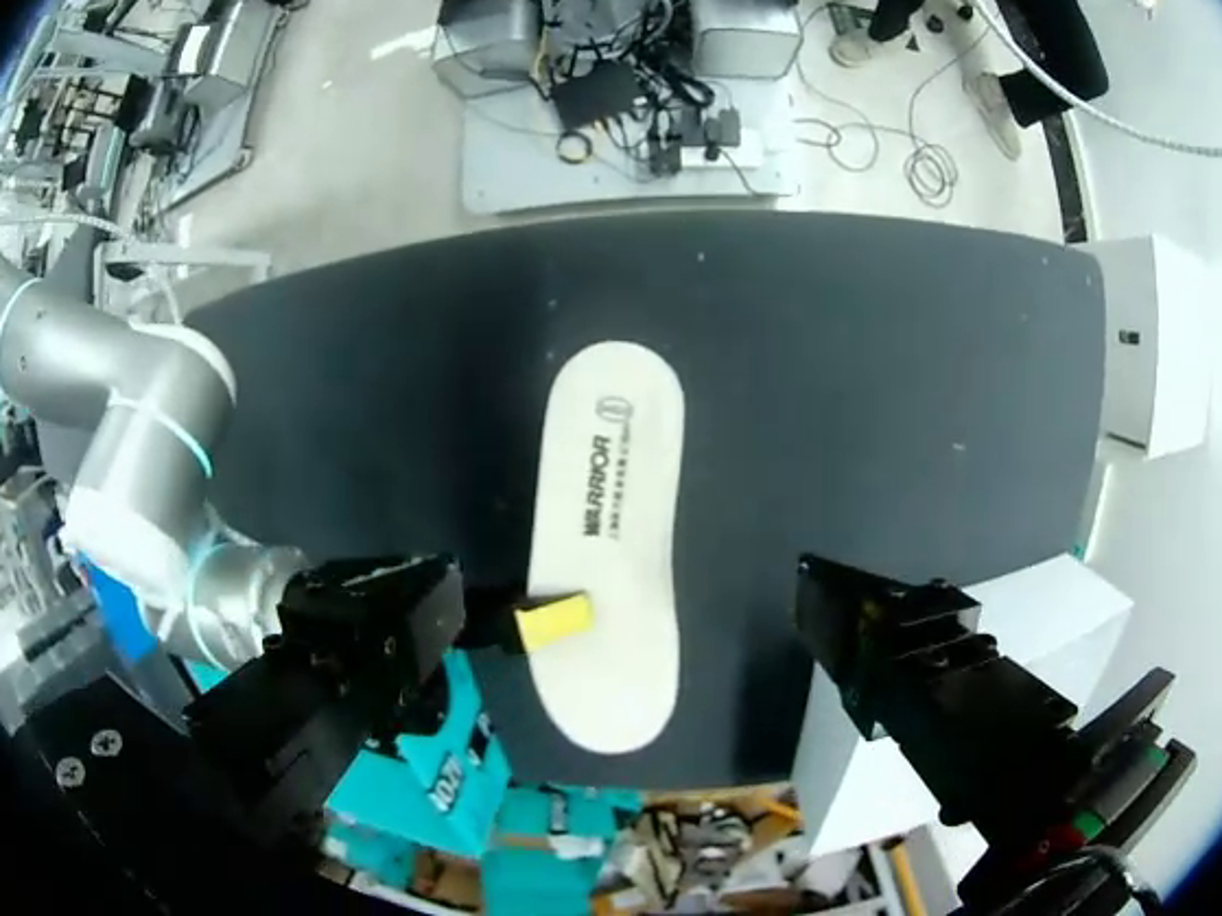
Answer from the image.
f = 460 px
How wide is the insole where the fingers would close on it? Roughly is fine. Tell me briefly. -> Something like 70 millimeters.
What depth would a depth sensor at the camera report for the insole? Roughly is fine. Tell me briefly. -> Estimated at 218 millimeters.
